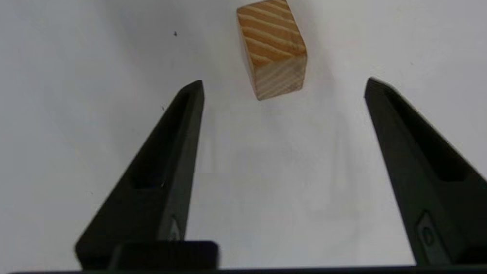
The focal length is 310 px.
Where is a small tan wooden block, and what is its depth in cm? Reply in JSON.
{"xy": [272, 48], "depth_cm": 13.4}
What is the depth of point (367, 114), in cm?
18.2
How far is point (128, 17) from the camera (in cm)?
14.2
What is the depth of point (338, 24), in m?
0.163
